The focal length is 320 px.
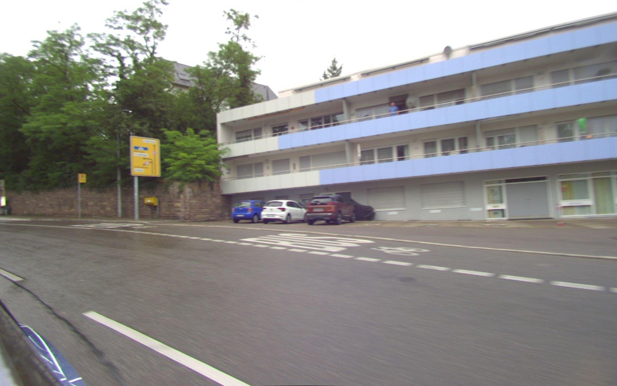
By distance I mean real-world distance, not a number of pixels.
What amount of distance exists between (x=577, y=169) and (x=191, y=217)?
23071mm

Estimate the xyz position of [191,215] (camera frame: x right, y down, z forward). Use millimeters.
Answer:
(-7815, 1571, 22241)

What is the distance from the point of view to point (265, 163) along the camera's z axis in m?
25.3

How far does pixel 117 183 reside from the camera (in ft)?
76.8

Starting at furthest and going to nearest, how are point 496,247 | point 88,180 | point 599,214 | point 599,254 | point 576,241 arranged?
1. point 88,180
2. point 599,214
3. point 576,241
4. point 496,247
5. point 599,254

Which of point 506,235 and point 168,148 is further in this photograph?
point 168,148

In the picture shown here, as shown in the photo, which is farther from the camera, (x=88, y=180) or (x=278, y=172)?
(x=88, y=180)

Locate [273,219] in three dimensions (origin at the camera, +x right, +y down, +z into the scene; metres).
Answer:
(-1.76, 1.59, 18.90)

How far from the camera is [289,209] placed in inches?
764

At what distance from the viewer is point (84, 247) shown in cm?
978

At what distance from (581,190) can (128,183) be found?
29417 mm

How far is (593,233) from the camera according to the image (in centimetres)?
971

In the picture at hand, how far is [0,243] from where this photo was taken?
11075mm

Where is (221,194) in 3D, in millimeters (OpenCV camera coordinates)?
(-6521, 199, 25329)

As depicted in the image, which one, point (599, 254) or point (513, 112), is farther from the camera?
point (513, 112)

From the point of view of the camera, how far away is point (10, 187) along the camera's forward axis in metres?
30.9

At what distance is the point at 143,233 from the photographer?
13.6 metres

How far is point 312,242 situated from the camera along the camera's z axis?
964 centimetres

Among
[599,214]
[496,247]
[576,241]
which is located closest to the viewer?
[496,247]

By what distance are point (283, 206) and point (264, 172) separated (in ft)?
23.1

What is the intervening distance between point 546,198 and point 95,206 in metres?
31.1

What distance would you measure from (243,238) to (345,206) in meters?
8.24

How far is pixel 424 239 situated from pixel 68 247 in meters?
10.8
